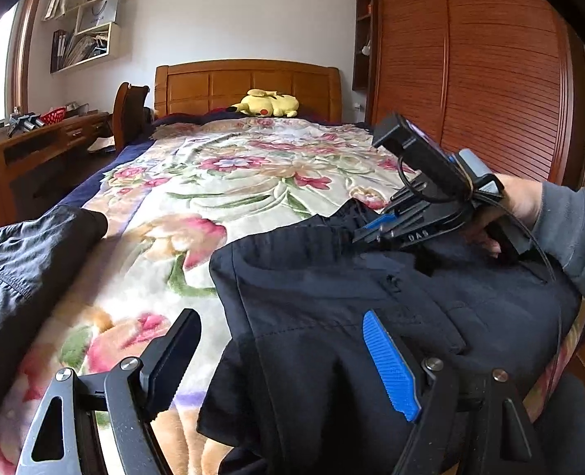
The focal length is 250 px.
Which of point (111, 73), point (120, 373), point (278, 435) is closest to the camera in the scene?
point (120, 373)

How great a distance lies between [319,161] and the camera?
28.10 inches

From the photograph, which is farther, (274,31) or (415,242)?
(274,31)

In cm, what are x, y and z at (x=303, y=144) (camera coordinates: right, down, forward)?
(4.7, -39.4, 102.5)

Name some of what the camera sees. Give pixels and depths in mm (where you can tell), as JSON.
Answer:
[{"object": "yellow plush toy", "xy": [267, 104], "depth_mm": 1466}, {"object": "wooden headboard", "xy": [247, 83], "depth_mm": 1543}, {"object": "red basket", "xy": [52, 115]}, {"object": "floral blanket", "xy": [214, 178], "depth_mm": 545}, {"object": "worktop", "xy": [41, 137]}, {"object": "dark navy garment", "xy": [329, 301]}]

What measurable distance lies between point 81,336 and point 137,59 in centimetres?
200.9

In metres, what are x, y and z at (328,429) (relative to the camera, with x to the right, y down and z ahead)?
(0.016, 0.081, 0.084)

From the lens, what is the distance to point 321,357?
0.371 feet

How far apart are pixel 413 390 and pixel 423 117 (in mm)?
1460

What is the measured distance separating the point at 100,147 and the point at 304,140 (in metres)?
1.128

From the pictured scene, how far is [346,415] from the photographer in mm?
90

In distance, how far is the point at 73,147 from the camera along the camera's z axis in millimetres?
985

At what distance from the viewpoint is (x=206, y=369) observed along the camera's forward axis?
0.151m

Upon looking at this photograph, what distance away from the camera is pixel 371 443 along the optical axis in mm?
79

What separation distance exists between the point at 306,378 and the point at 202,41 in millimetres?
2045

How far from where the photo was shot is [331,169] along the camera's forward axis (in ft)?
2.167

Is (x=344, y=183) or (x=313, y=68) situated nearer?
(x=344, y=183)

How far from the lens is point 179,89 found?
142.0cm
